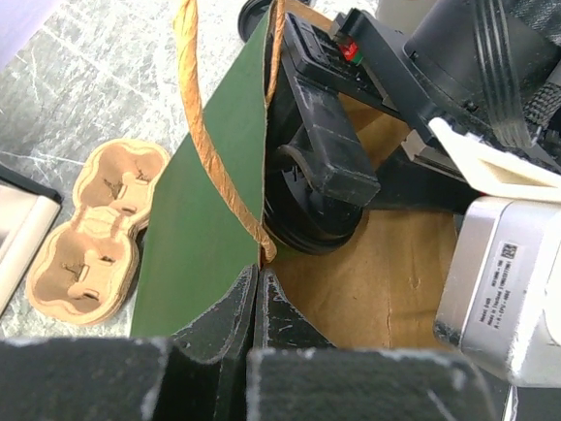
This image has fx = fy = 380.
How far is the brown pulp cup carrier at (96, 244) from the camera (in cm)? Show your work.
Physical span ≈ 20.9 cm
Opposite edges: (59, 318), (147, 143)
Apparent span = √((147 − 59)² + (318 − 143)²) = 196 px
Depth = focal length × physical span / apparent span = 380 × 20.9 / 196 = 40.5 cm
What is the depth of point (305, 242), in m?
0.220
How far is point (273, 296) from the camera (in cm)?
10.9
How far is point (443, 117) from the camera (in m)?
0.117
